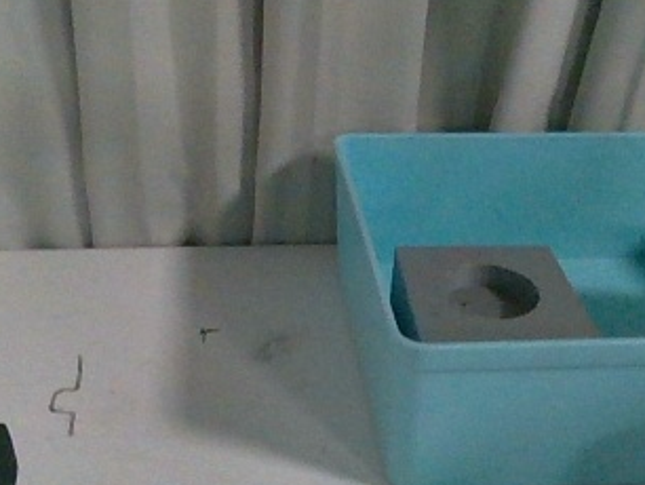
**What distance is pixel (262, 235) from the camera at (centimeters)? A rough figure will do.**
It's 64 centimeters away.

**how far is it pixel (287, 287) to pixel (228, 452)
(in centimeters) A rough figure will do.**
My estimate is 16 centimeters.

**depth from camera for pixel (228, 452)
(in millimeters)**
Close to 452 millimeters.

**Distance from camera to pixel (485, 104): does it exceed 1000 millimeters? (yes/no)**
No

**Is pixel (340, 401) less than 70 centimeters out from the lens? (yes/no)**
Yes

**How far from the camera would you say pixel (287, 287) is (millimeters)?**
592 millimeters.

